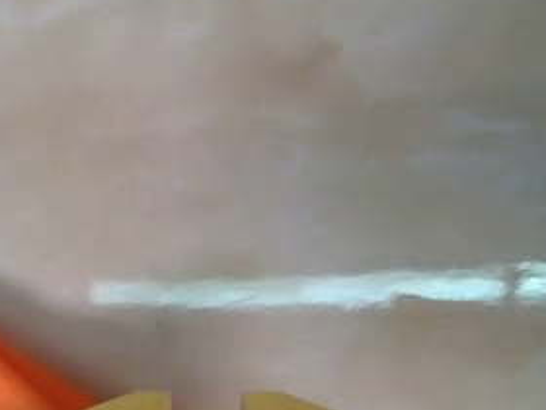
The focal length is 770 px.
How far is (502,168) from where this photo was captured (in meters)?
0.130

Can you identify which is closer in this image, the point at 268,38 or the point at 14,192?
the point at 268,38

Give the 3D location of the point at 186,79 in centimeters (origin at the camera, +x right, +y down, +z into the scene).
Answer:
(-1.8, -2.5, 15.2)

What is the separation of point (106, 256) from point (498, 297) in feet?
0.254

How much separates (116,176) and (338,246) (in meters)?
0.050

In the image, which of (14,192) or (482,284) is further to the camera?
(14,192)

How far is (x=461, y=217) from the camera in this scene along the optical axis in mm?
133

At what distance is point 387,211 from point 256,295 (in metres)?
0.030

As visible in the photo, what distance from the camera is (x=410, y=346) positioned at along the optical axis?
0.446 ft

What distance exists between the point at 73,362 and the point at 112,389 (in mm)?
11

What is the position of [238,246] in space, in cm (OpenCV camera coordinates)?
(-0.7, 0.8, 14.8)

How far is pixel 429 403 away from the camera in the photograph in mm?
135

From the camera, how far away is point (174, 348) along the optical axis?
0.503 ft

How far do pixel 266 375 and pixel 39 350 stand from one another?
53mm

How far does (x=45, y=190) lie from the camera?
6.52 inches

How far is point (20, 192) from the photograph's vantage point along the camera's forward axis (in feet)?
0.553

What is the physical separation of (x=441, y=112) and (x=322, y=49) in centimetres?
2.5

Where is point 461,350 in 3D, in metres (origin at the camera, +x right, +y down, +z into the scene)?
(0.031, 0.024, 0.133)

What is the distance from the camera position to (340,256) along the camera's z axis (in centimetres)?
14.1

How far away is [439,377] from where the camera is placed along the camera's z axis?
0.440 feet
